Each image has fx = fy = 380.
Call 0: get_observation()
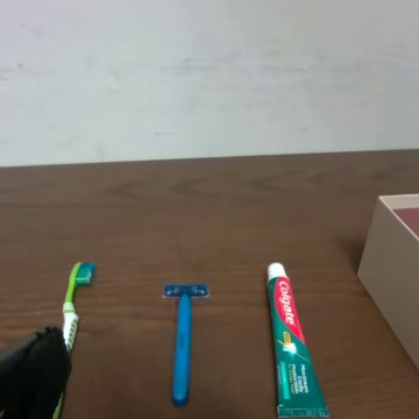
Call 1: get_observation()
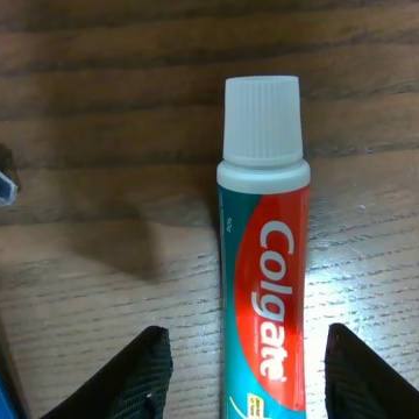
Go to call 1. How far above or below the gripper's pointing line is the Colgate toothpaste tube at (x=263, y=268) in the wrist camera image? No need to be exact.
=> Up 22 mm
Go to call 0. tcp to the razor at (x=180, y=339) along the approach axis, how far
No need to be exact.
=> 145 mm
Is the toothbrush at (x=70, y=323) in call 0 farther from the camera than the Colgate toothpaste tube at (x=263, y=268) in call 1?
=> Yes
